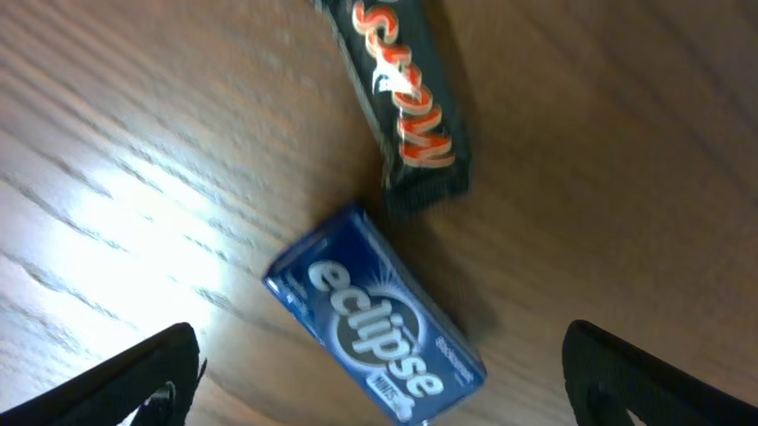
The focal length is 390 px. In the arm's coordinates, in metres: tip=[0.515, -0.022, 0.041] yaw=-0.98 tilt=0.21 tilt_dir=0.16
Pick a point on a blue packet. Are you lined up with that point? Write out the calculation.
Blue packet: at (340, 279)
Going straight down, the gripper lands at: (367, 299)
Gap right in the picture ≈ -0.009 m
Gap up in the picture ≈ 0.006 m
Picture right, in the arm's axes = (cos(yaw), sin(yaw)) = (cos(-0.98), sin(-0.98)) = (0.557, -0.830)
Picture up, in the arm's axes = (-sin(yaw), cos(yaw)) = (0.830, 0.557)
Move = gap right × picture right + gap up × picture up = -0.009 × (0.557, -0.830) + 0.006 × (0.830, 0.557) = (0.000, 0.011) m
Target = tip + move = (0.515, -0.022) + (0.000, 0.011) = (0.515, -0.011) m
Distance to move = √(0.000² + 0.011²) = 0.011 m
Lined up (within 0.02 m)? 0.011 < 0.02, so yes
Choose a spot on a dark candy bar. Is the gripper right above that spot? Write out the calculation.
Dark candy bar: at (380, 27)
Going straight down, the gripper lands at: (367, 299)
Gap right in the picture ≈ 0.004 m
Gap up in the picture ≈ 0.079 m
Picture right, in the arm's axes = (cos(yaw), sin(yaw)) = (cos(-0.98), sin(-0.98)) = (0.557, -0.830)
Picture up, in the arm's axes = (-sin(yaw), cos(yaw)) = (0.830, 0.557)
Move = gap right × picture right + gap up × picture up = 0.004 × (0.557, -0.830) + 0.079 × (0.830, 0.557) = (0.068, 0.041) m
Target = tip + move = (0.515, -0.022) + (0.068, 0.041) = (0.583, 0.019) m
Distance to move = √(0.068² + 0.041²) = 0.079 m
Lined up (within 0.02 m)? 0.079 ≥ 0.02, so no
